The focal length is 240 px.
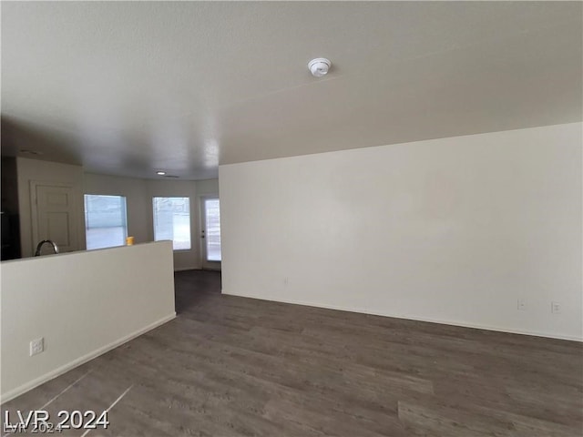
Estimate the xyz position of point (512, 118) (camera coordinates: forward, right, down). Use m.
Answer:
(2.45, 2.23, -1.00)

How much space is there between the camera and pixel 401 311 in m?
3.39

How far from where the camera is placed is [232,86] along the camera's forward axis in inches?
66.4

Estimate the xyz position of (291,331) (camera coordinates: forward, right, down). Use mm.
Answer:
(3045, -6, 1419)

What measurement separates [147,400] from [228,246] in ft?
9.01

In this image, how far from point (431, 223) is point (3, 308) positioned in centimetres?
440

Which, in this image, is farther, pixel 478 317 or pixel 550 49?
pixel 478 317

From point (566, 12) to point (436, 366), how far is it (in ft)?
8.63

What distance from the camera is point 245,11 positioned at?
3.48 ft

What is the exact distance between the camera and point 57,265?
230 cm

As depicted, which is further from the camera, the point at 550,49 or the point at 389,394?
the point at 389,394

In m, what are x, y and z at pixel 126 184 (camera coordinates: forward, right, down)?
(5.73, -3.89, -0.80)

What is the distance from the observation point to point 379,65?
1.47m

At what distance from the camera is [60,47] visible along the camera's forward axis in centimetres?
126

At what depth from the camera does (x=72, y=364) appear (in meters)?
2.35

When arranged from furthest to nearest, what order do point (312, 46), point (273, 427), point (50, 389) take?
1. point (50, 389)
2. point (273, 427)
3. point (312, 46)

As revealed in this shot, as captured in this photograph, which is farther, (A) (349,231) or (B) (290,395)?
(A) (349,231)

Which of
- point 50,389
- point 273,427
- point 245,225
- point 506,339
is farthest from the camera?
point 245,225

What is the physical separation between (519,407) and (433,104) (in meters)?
2.43

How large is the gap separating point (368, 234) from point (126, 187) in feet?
18.2

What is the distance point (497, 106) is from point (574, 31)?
3.16 ft

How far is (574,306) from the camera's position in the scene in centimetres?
268

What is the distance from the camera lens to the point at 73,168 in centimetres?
417
